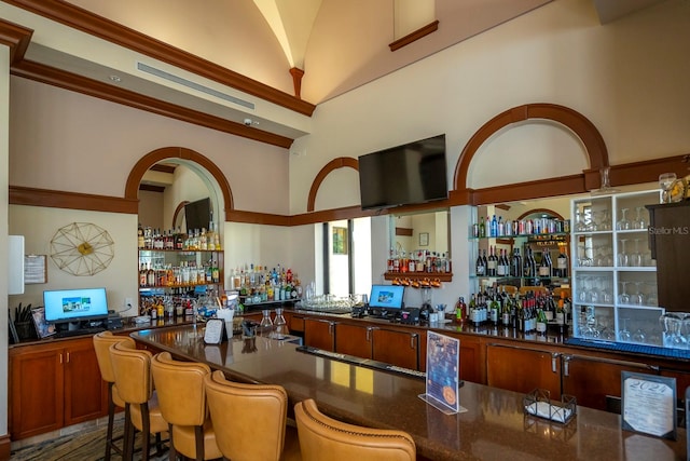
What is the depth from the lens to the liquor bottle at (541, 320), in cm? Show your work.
Edge pixels: (542, 309), (541, 334)
Real size parallel to the image plane ≈ 22.6 cm
Apparent size = √((542 - 541)² + (334 - 309)²) = 25 px
Focal length ≈ 400 px
Depth = focal length × real size / apparent size = 400 × 22.6 / 25 = 361.6 cm
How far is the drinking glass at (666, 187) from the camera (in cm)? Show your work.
Edge pixels: (666, 172), (670, 201)
Real size parallel to the image plane ≈ 14.7 cm
Apparent size = √((670 - 666)² + (201 - 172)²) = 29 px
Depth = focal length × real size / apparent size = 400 × 14.7 / 29 = 202.8 cm
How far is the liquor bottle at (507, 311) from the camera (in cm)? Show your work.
Edge pixels: (505, 296), (506, 326)
Real size parallel to the image plane ≈ 30.6 cm
Apparent size = √((506 - 505)² + (326 - 296)²) = 30 px
Depth = focal length × real size / apparent size = 400 × 30.6 / 30 = 408.0 cm
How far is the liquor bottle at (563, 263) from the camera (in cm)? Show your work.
Edge pixels: (561, 245), (562, 277)
Real size parallel to the image plane ≈ 30.9 cm
Apparent size = √((562 - 561)² + (277 - 245)²) = 32 px
Depth = focal length × real size / apparent size = 400 × 30.9 / 32 = 386.2 cm
